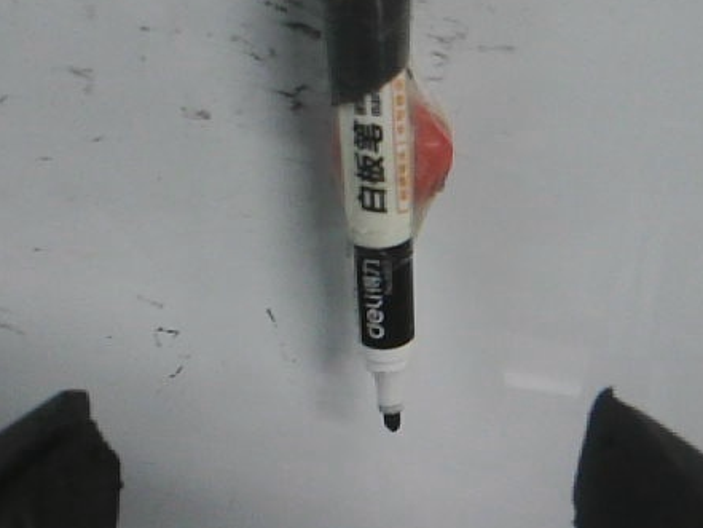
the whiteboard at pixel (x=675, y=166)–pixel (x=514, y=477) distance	12 centimetres
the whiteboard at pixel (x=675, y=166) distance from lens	20 centimetres
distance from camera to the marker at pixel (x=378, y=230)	18 centimetres
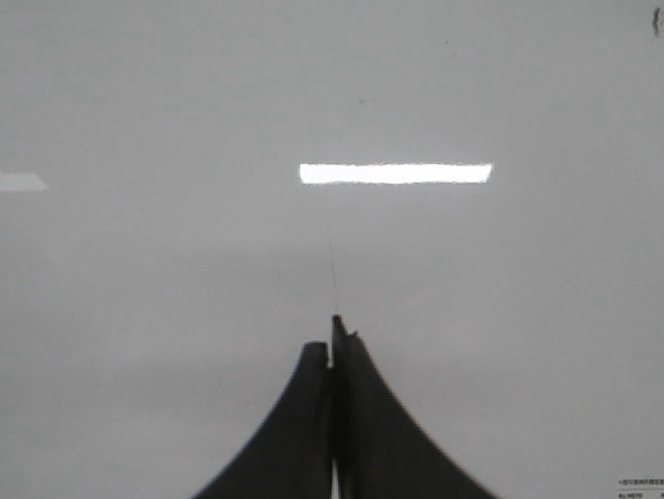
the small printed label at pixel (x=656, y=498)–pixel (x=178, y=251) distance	30 centimetres
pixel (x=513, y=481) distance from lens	33 centimetres
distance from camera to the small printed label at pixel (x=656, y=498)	32 centimetres
